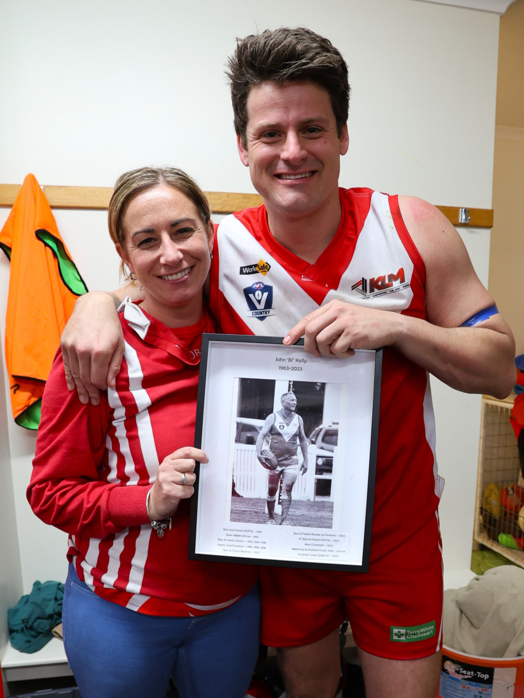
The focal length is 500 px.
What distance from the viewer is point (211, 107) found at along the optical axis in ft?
7.23

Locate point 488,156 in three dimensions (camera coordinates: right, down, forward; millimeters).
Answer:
(1081, -923, 2396)

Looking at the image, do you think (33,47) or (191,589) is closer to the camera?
(191,589)

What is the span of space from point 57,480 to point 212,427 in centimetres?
34

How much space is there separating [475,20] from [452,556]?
2555 mm

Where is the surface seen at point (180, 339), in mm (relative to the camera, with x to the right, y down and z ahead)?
(-178, -20, 1092)

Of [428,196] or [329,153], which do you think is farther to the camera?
[428,196]

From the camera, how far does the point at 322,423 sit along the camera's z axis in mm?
970

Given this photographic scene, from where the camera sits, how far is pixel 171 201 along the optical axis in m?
1.05

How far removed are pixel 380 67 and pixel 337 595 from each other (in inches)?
86.7

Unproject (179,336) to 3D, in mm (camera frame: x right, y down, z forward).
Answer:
(-180, -27, 1100)

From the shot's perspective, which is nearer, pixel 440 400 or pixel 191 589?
pixel 191 589

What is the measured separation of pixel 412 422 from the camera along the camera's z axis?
1120 millimetres

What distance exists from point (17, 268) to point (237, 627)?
160 centimetres

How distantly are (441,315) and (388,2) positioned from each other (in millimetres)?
1867

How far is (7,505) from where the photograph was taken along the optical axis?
210 centimetres

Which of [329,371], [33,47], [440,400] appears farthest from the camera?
[440,400]

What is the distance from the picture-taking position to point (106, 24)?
6.89ft

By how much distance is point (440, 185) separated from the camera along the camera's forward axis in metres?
2.37

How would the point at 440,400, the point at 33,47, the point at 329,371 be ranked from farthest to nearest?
the point at 440,400 → the point at 33,47 → the point at 329,371

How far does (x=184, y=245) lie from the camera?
1.04 meters

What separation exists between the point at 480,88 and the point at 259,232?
1.84m

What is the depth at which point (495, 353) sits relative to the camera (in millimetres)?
1054
